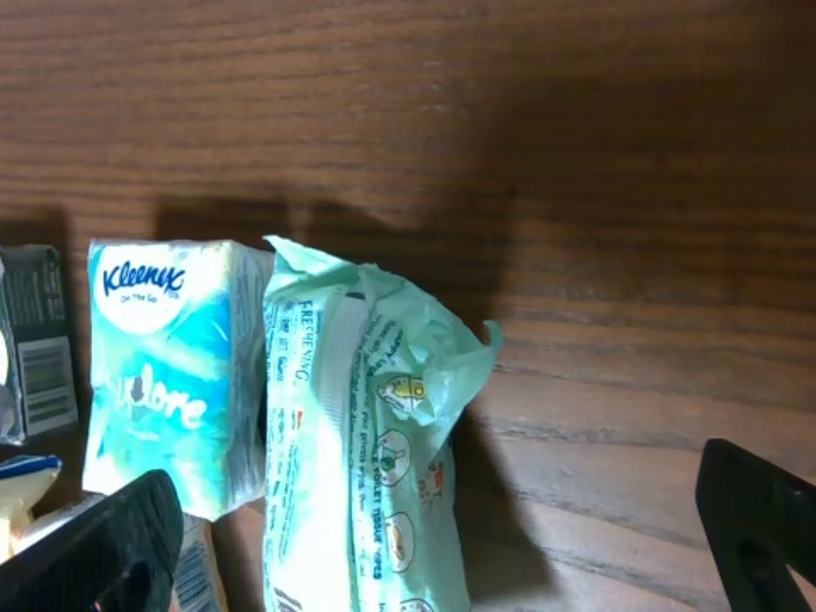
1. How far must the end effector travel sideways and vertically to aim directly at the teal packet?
left 0.009 meters, up 0.009 meters
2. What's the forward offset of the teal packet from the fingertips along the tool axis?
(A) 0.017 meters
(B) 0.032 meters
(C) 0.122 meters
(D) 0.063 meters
(B) 0.032 meters
